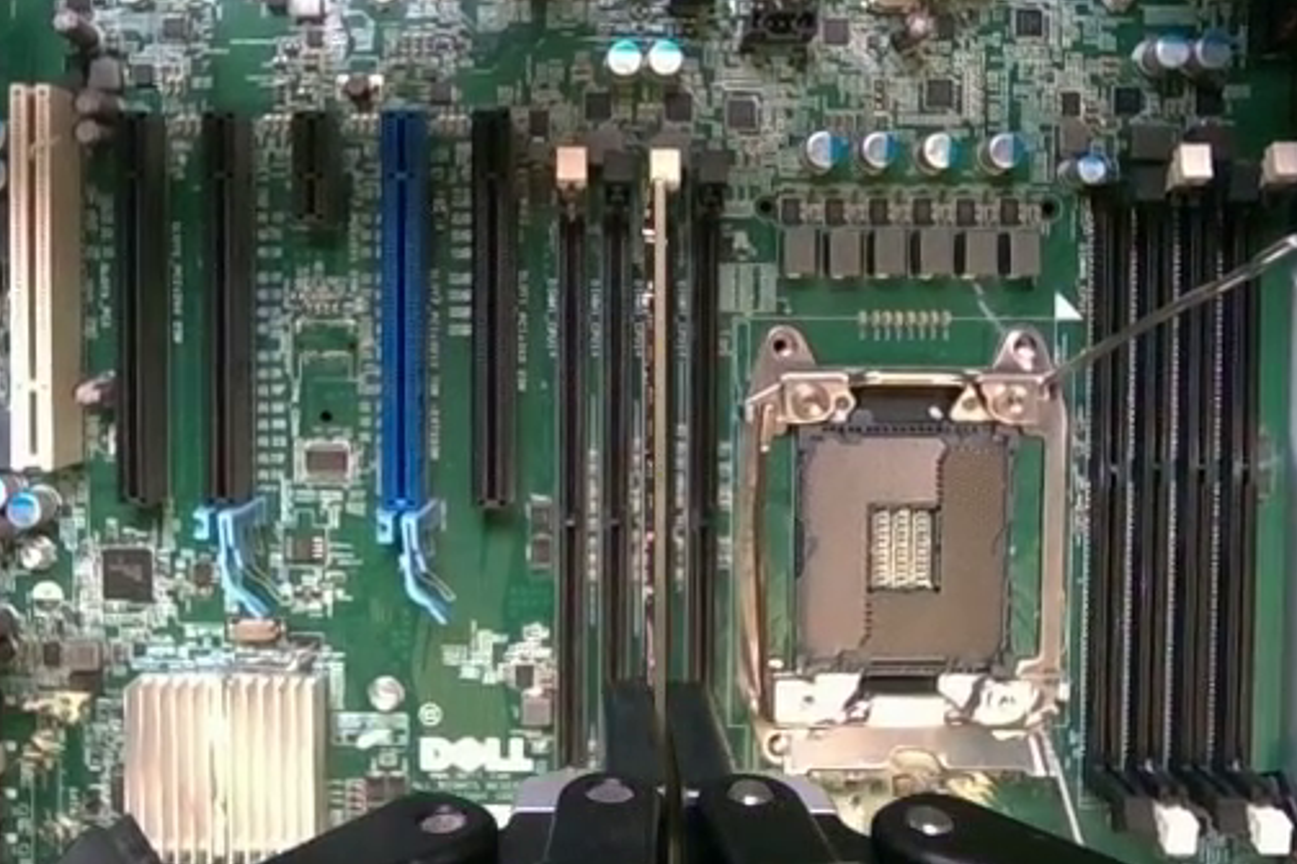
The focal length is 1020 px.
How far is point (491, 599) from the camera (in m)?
0.240
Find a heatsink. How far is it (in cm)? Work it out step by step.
Position in the image: (228, 749)
Edges: (125, 772), (323, 772)
Size in the image = 323 − 125 = 198 px
Physical size ≈ 4.6 cm
Depth = focal length × physical size ÷ size in the image = 1020 × 4.6 ÷ 198 = 23.7 cm
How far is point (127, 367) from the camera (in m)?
0.231
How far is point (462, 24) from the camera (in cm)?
23.8
